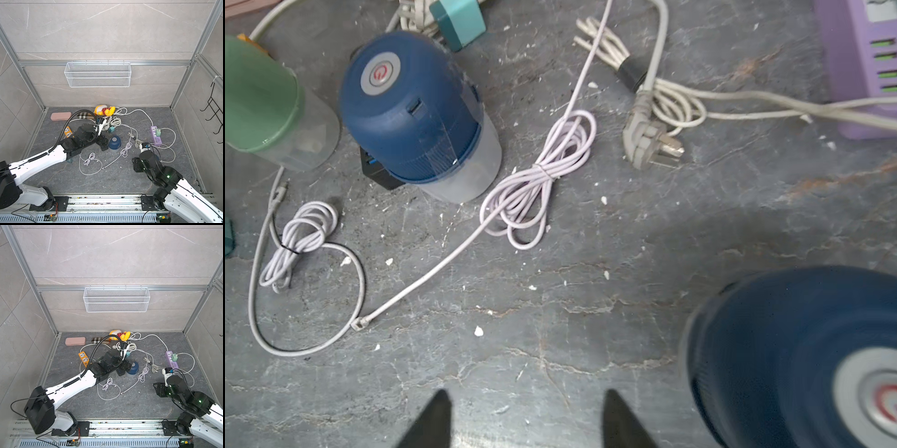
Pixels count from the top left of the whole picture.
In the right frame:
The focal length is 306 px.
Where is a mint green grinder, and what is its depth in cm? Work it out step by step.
Position in the image: (235, 96)
Edges: (229, 145), (284, 65)
Size in pixels = sqrt((284 - 229)^2 + (145 - 65)^2) = 97 px
True size: about 8.5 cm
Depth = focal length * true size / size in pixels = 306 * 8.5 / 97 = 26.8 cm
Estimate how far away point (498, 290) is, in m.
0.252
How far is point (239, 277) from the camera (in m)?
0.338
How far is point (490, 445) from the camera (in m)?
0.225
